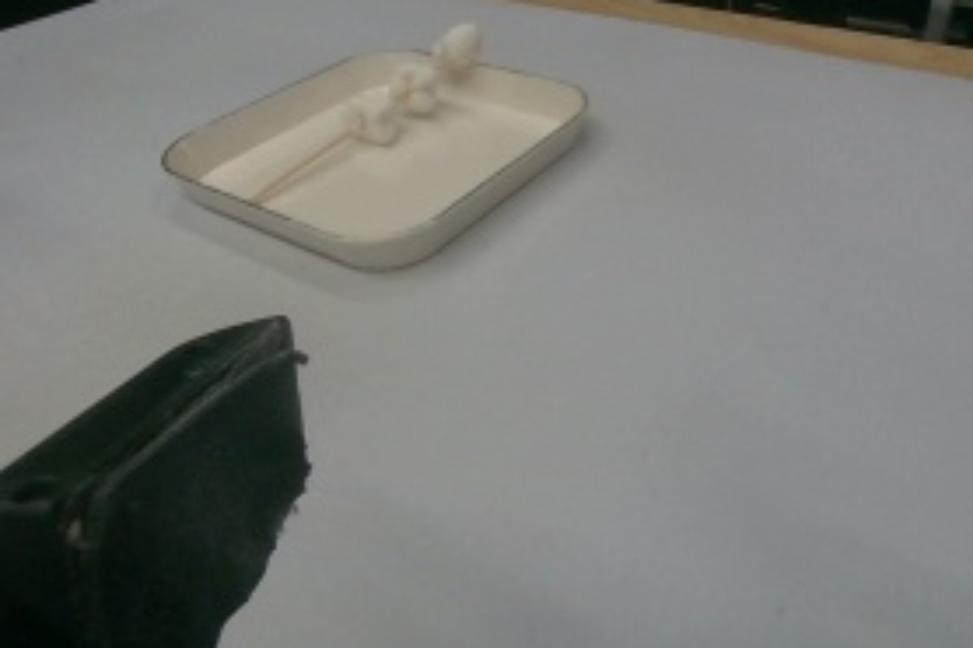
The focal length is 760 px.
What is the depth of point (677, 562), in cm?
18.6
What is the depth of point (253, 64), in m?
0.459
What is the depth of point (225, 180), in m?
0.342
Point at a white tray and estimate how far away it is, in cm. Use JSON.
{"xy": [376, 204], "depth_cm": 32.1}
